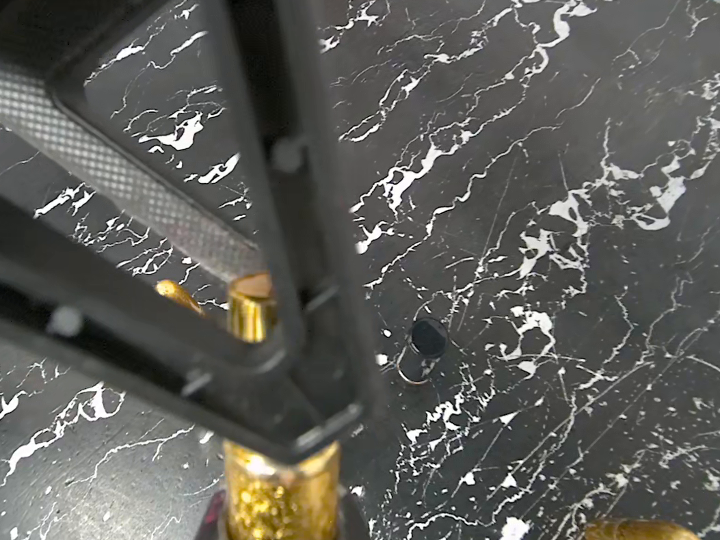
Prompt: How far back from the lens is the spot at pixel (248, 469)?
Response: ~6.8 centimeters

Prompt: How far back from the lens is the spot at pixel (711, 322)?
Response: ~31.9 centimeters

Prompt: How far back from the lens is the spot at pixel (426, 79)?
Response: ~39.8 centimeters

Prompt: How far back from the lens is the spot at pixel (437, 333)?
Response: ~30.7 centimeters

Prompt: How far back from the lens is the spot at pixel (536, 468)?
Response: ~28.3 centimeters

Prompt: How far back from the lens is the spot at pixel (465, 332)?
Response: ~31.3 centimeters

